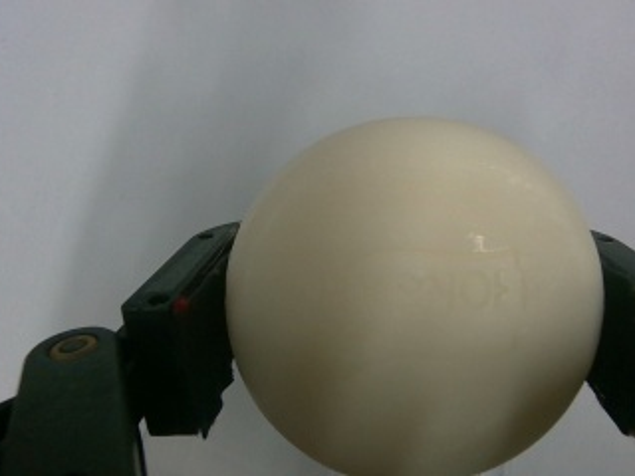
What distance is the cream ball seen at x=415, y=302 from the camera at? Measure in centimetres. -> Close to 6.6 centimetres.
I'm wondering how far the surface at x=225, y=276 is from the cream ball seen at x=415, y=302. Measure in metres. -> Around 0.038 metres, point to point.
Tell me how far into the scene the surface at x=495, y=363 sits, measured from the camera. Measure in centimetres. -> It's 6.7 centimetres away.
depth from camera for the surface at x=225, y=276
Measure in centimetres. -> Roughly 8.5 centimetres.
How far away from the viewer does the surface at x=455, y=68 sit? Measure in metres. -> Roughly 0.149 metres.
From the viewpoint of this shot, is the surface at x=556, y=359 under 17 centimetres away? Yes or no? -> yes
